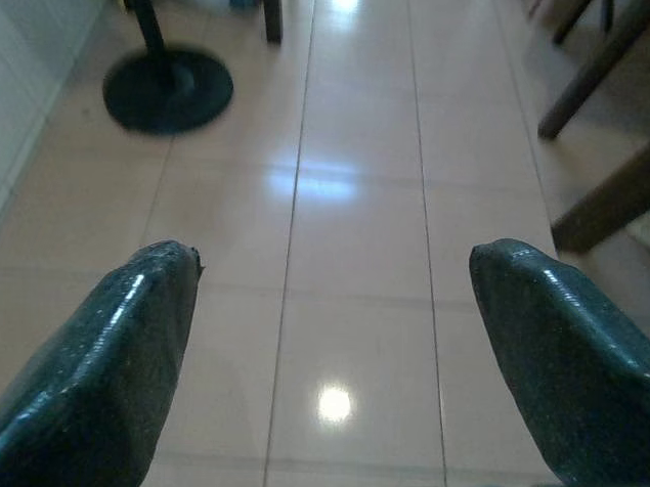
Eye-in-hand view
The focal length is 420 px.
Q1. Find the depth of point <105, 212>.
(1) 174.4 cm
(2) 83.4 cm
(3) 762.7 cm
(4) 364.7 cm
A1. (2) 83.4 cm

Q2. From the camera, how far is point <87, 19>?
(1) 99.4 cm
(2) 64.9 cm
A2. (1) 99.4 cm

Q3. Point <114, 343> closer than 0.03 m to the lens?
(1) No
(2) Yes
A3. (1) No

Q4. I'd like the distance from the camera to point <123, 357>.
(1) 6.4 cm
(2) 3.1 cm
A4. (1) 6.4 cm

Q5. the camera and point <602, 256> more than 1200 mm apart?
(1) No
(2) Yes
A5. (1) No

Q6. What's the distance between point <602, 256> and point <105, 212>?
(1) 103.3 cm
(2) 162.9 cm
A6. (1) 103.3 cm

